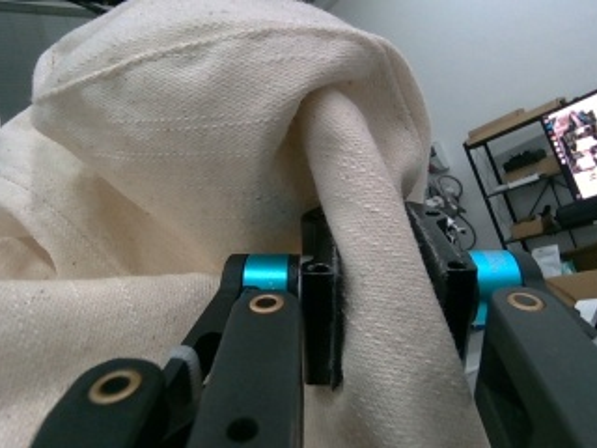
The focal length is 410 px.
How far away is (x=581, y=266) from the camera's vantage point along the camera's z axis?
234.5 centimetres

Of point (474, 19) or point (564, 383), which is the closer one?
point (564, 383)

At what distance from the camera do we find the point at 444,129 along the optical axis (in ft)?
10.882

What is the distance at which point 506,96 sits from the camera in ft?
9.523

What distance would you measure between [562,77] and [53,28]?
3805mm

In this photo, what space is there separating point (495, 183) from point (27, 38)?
3.763m

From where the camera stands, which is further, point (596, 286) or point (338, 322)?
point (596, 286)

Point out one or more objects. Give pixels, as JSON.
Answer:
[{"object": "bag", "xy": [213, 187]}]

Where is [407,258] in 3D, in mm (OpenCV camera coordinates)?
(22, 7, 81)

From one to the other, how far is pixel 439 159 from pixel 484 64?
2.684 feet

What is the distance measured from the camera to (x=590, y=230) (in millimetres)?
2562

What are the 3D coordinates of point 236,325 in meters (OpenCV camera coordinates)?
(-0.010, 0.016, 0.067)

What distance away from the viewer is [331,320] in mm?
83

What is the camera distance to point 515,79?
2.830 metres

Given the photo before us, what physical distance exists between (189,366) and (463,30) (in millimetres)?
3575

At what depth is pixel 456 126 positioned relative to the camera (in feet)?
10.626

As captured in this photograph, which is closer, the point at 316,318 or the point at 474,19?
the point at 316,318

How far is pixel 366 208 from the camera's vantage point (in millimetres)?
86
